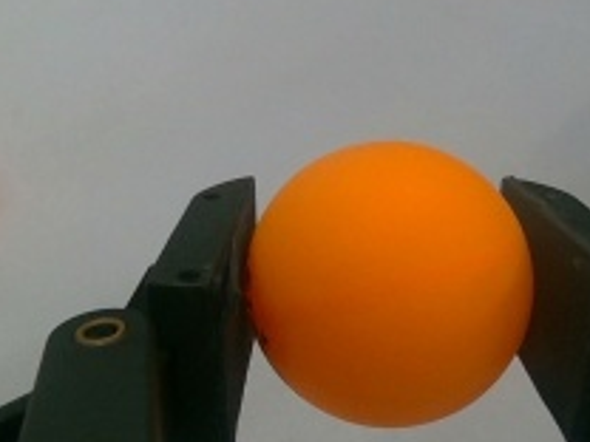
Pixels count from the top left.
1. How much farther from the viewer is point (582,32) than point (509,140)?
approximately 0.078 meters
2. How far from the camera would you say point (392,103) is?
approximately 0.293 meters
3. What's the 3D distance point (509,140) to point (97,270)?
approximately 0.188 meters
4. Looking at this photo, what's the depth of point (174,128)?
approximately 0.265 meters
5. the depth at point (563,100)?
approximately 0.309 meters
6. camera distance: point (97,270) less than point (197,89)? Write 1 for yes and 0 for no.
1
